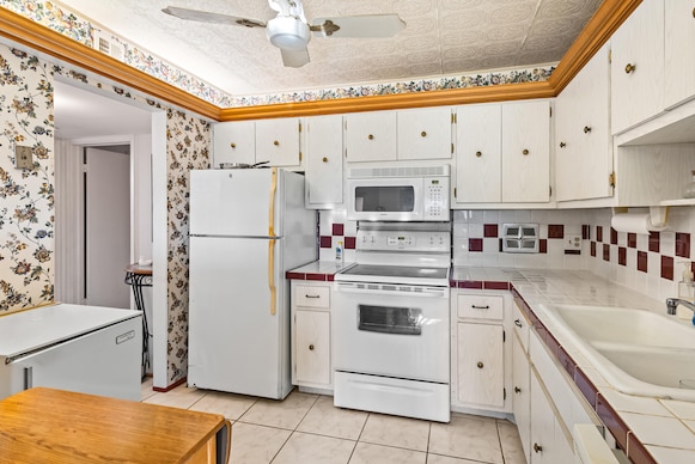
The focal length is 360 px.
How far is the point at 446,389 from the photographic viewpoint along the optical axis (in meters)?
2.25

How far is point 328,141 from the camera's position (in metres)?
2.89

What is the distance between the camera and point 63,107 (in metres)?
3.30

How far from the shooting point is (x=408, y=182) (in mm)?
2593

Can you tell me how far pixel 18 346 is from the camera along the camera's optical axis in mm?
1395

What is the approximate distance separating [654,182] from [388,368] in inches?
69.7

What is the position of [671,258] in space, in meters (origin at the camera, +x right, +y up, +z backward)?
(1.50, -0.12, -1.60)

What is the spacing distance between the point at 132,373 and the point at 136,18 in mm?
2022

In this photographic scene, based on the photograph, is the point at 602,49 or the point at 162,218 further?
the point at 162,218

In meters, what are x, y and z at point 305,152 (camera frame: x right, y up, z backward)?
(-0.34, 0.65, -2.96)

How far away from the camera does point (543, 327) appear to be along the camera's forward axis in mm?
1356

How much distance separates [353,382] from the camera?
2.44m

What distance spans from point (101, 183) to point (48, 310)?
11.3 feet

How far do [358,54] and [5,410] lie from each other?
256 cm

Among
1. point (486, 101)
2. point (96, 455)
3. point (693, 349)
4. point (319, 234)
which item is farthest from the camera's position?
point (319, 234)

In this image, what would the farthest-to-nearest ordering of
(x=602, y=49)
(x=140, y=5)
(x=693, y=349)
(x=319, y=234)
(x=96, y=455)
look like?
1. (x=319, y=234)
2. (x=140, y=5)
3. (x=602, y=49)
4. (x=693, y=349)
5. (x=96, y=455)

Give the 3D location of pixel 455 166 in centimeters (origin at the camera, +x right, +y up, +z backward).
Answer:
(80, 48, -263)

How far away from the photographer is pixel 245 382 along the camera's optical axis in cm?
261

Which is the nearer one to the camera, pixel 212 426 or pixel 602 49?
pixel 212 426

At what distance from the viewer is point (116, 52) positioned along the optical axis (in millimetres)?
2417

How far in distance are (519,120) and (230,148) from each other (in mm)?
2346

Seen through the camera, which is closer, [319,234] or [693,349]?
[693,349]

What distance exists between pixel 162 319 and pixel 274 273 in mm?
1027
